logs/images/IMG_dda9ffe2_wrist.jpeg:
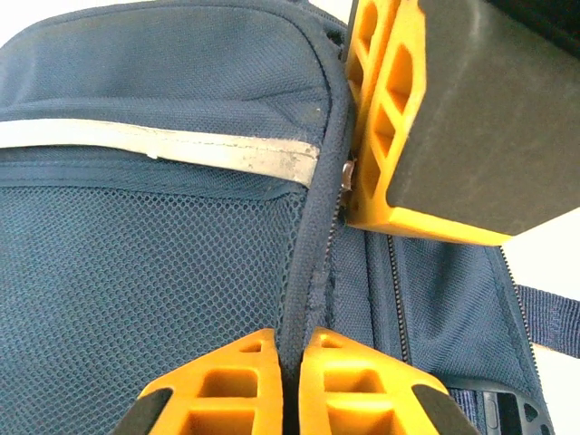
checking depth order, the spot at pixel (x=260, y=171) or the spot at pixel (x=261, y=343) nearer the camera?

Going with the spot at pixel (x=261, y=343).

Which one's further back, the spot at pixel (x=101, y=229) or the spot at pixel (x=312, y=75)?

The spot at pixel (x=101, y=229) is deeper.

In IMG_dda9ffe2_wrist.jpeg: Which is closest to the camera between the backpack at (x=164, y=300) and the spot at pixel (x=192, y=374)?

It looks like the spot at pixel (x=192, y=374) is nearer.

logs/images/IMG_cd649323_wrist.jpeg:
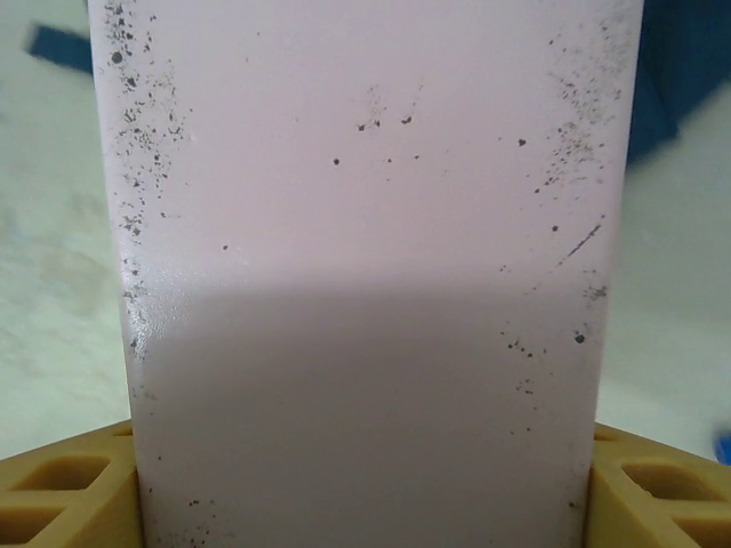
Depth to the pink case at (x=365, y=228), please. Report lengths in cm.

Roughly 6.0 centimeters.

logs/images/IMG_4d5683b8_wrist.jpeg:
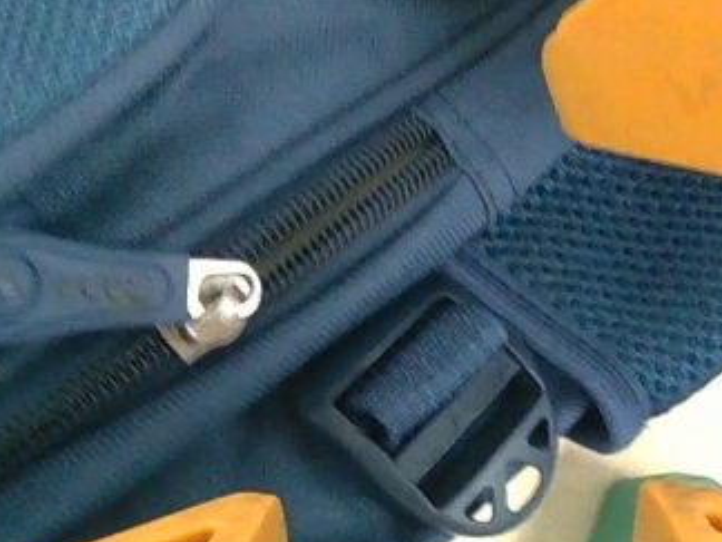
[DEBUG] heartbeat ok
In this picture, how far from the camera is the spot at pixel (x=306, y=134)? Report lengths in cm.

Around 12.9 centimeters.

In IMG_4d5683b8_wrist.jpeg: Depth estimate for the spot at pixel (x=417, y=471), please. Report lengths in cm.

I'd estimate 13.8 centimeters.

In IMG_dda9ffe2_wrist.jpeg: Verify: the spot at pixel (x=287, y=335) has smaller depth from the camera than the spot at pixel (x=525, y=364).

yes

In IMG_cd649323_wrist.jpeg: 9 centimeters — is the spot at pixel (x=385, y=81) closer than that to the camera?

yes

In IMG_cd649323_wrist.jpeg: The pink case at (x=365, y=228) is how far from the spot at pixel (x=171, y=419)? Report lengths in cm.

Around 3.9 centimeters, point to point.

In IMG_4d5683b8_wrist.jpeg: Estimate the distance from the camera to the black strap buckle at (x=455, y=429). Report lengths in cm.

Close to 14.0 centimeters.

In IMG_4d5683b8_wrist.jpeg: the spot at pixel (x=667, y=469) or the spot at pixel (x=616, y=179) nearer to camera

That's the spot at pixel (x=616, y=179).

